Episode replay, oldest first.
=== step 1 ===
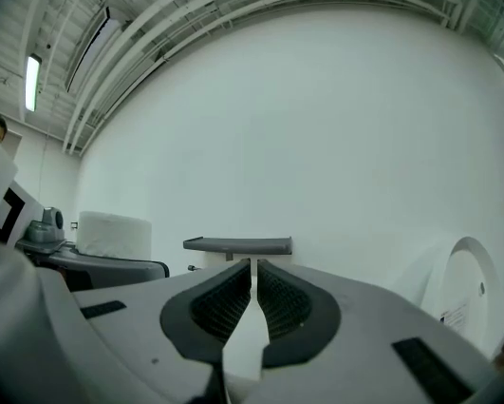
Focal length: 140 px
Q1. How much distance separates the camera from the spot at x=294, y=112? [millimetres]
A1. ~406 millimeters

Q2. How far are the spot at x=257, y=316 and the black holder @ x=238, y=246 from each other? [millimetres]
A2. ~253 millimeters

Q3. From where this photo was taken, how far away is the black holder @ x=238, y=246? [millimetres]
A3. ~331 millimeters

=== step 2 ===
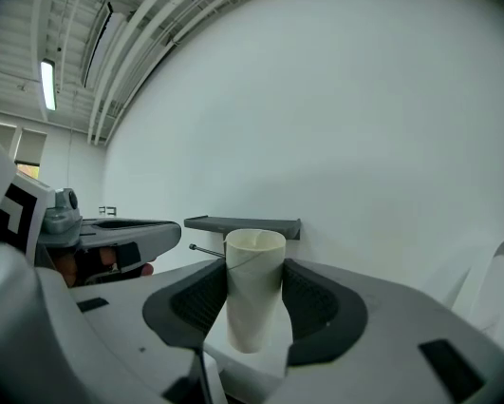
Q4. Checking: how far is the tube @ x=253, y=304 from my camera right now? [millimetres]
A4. ~103 millimeters

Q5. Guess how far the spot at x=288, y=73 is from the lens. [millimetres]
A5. ~310 millimeters

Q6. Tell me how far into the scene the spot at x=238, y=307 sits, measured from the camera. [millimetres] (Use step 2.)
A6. ~106 millimeters

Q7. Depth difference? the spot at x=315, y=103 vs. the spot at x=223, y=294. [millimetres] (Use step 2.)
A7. ~173 millimeters

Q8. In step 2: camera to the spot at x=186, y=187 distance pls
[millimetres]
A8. ~522 millimeters

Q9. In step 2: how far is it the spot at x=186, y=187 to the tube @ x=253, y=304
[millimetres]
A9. ~508 millimeters

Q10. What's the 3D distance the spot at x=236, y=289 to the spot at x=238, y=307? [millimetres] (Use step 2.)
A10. ~20 millimeters

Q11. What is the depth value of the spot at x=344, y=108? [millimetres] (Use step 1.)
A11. ~350 millimeters

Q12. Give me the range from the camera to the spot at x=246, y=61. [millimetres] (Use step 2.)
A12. ~393 millimeters

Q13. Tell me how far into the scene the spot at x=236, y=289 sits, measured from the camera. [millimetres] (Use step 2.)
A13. ~103 millimeters

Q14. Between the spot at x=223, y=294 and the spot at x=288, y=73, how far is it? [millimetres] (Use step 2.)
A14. ~502 millimeters

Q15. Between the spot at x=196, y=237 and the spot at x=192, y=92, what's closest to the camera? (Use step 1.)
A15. the spot at x=196, y=237

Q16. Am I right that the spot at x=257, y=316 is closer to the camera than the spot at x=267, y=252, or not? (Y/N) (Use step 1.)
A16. N

